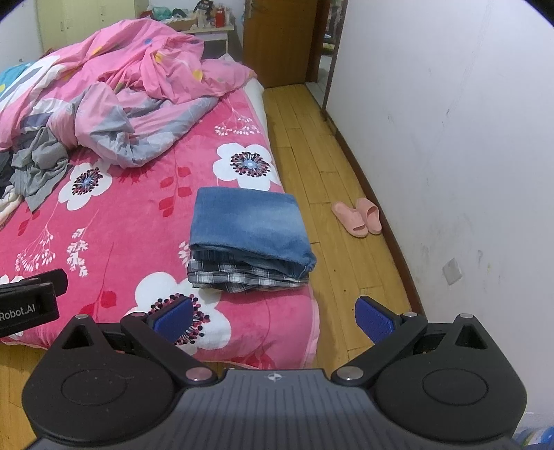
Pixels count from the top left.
Along the depth axis, pixel 293,100 lies beyond pixel 289,337 by 1651 mm.
Depth comparison of pixel 99,147 and pixel 132,339: the farther is pixel 99,147.
The estimated depth of pixel 252,249 from the camera is 480 mm.
In this photo, of pixel 419,267 and pixel 258,185, the one closer to the camera is pixel 258,185.
distance from pixel 258,185 to pixel 99,147 is roughly 527 mm
